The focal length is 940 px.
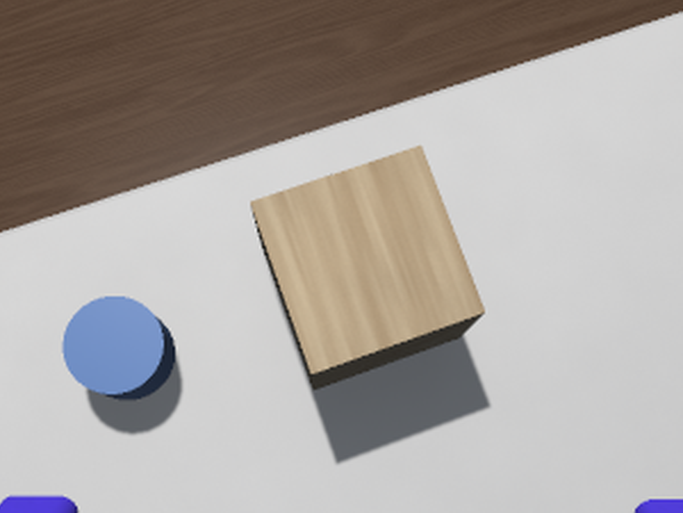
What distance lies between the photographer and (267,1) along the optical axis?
105.8 cm

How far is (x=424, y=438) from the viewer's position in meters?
0.28

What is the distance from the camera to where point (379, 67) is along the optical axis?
104.4cm

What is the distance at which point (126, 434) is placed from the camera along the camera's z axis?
27.7 centimetres

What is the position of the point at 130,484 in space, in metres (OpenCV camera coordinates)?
(-0.061, 0.066, 0.274)

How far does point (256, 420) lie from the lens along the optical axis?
279mm

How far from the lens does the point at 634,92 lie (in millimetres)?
305

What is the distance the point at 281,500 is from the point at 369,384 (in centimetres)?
4.3

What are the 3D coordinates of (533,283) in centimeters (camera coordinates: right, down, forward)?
(6.0, 0.8, 29.0)

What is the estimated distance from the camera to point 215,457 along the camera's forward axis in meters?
0.28

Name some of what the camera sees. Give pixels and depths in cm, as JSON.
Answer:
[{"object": "cube", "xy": [367, 265], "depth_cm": 24.2}, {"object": "cylinder", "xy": [119, 347], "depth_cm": 26.1}]

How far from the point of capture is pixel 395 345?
0.784 ft
